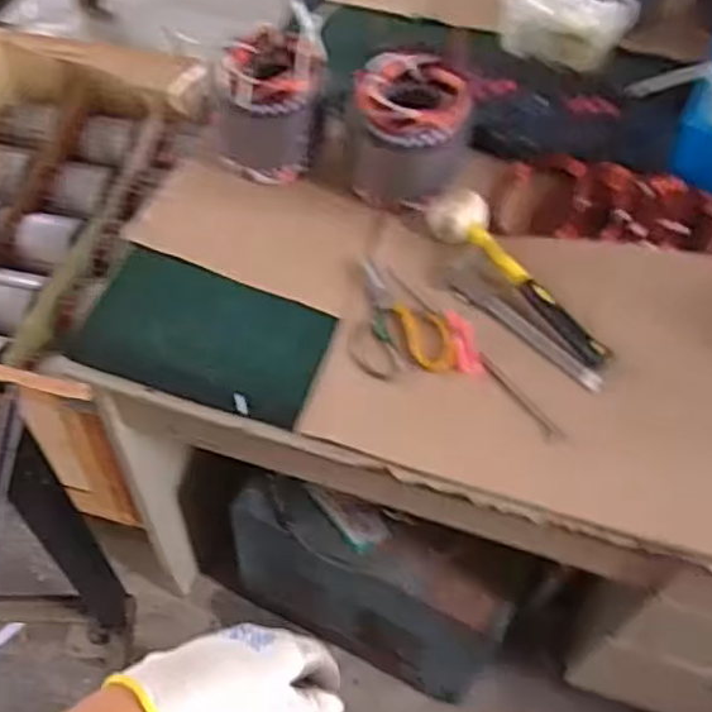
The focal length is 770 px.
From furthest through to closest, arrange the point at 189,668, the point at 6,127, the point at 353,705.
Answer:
the point at 6,127 → the point at 353,705 → the point at 189,668

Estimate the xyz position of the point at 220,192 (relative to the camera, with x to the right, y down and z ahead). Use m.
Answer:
(-0.192, -0.216, 1.105)

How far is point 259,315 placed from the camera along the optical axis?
958 millimetres

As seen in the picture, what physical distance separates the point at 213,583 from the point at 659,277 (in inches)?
39.52

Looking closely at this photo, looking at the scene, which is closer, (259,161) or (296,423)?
(296,423)

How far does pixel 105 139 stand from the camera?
6.115 feet

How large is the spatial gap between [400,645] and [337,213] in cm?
78.0

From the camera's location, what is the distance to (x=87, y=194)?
1647mm

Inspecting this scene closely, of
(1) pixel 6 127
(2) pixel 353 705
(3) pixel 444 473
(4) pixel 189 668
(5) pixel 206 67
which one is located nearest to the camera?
(4) pixel 189 668

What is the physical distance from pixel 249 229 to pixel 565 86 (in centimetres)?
55.2

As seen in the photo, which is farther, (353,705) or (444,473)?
(353,705)

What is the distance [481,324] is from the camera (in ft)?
3.151

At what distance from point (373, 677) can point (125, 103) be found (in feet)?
4.614

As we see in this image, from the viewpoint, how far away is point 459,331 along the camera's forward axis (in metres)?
0.950

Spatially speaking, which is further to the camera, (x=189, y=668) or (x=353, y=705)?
(x=353, y=705)

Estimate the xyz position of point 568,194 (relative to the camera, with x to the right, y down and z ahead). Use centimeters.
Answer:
(26.4, -19.5, 108.8)

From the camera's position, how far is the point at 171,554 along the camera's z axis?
1407 millimetres

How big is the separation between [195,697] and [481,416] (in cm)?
56.3

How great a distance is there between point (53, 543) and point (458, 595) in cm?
59.8

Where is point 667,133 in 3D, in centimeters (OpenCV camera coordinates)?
(40.3, -28.0, 115.9)

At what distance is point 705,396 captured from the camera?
92.4 centimetres

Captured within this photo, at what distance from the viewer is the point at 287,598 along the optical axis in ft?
4.675

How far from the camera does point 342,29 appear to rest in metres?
1.094
